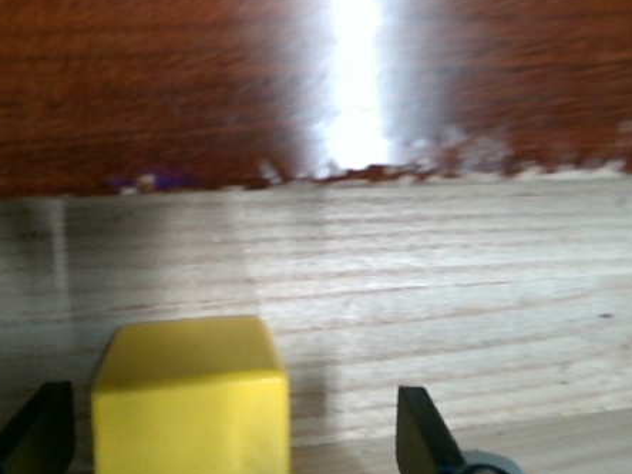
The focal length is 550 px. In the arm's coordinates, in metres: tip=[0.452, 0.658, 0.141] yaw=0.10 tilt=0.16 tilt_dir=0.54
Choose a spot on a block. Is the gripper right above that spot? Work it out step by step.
Block: at (192, 426)
Spot straight below the gripper: (240, 399)
Offset right in the image ≈ -0.014 m
Offset up in the image ≈ 0.006 m (as if seen from straight overhead; perspective puts the point's pixel below the landing spot)
Image right, in the arm's axes = (cos(yaw), sin(yaw)) = (cos(0.10), sin(0.10)) = (0.995, 0.100)
Image up, in the arm's axes = (-sin(yaw), cos(yaw)) = (-0.100, 0.995)
Move = offset right × image right + offset up × image up = -0.014 × (0.995, 0.100) + 0.006 × (-0.100, 0.995) = (-0.015, 0.005) m
New position = tip + move = (0.452, 0.658) + (-0.015, 0.005) = (0.437, 0.663) m
Length of the move = √((-0.015)² + 0.005²) = 0.016 m
Lined up (within 0.02 m)? 0.016 < 0.02, so yes
